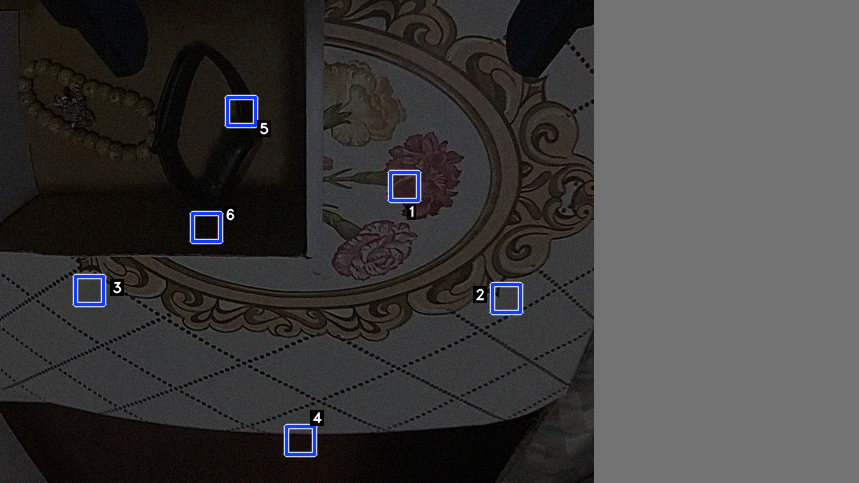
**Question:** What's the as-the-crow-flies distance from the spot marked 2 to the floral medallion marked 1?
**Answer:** 11.1 centimeters

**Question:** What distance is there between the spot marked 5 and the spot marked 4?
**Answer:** 97.4 centimeters

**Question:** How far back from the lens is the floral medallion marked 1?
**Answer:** 23.4 centimeters

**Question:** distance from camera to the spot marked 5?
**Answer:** 20.1 centimeters

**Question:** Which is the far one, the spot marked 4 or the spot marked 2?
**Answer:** The spot marked 4

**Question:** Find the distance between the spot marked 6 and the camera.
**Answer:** 19.5 centimeters

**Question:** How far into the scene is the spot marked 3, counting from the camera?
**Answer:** 27.3 centimeters

